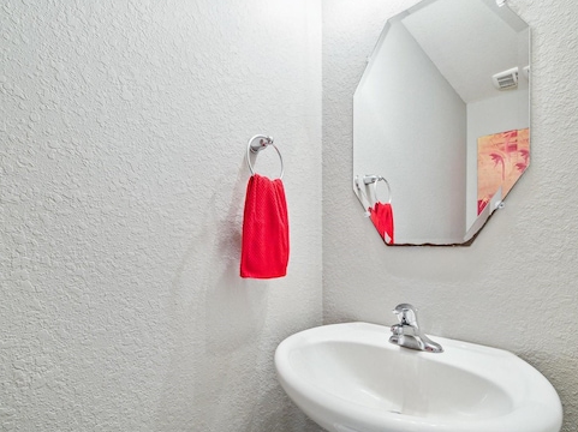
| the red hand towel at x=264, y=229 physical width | 13.5 cm |
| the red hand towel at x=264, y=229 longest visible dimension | 29.0 cm |
